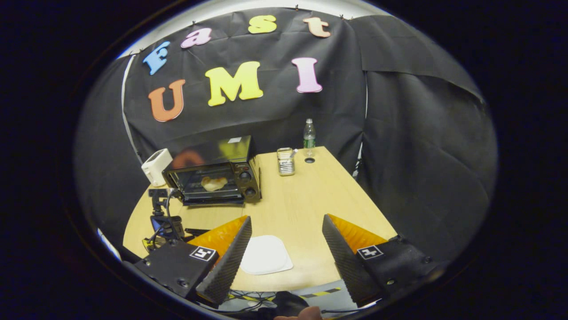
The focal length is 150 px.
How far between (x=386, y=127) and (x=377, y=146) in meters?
0.172

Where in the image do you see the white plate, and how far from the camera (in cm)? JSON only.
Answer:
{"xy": [265, 260], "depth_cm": 28.2}

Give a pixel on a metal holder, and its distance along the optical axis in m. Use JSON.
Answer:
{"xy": [285, 161], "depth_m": 0.628}

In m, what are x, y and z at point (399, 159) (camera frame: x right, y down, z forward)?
(0.728, -0.027, 0.681)

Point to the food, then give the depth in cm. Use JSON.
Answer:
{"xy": [213, 182], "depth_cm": 46.9}

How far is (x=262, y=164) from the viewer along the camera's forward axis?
699mm

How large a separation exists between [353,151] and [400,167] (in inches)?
16.75

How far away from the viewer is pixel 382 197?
858mm

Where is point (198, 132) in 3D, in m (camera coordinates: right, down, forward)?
(-0.546, -0.223, 0.746)

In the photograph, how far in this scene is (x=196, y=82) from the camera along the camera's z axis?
58.6 centimetres

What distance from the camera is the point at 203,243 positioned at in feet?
0.257

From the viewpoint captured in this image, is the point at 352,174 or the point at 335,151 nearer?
the point at 335,151

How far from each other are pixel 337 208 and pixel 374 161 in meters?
0.706

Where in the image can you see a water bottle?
[308,134]

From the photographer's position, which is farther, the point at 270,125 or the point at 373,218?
the point at 270,125

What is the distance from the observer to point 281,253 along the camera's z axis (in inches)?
11.98

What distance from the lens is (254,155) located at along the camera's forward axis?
55.6 cm

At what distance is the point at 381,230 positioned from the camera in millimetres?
315

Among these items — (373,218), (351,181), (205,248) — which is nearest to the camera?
(205,248)

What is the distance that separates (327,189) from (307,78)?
0.720 m

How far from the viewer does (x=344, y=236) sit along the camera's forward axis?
9.4 centimetres
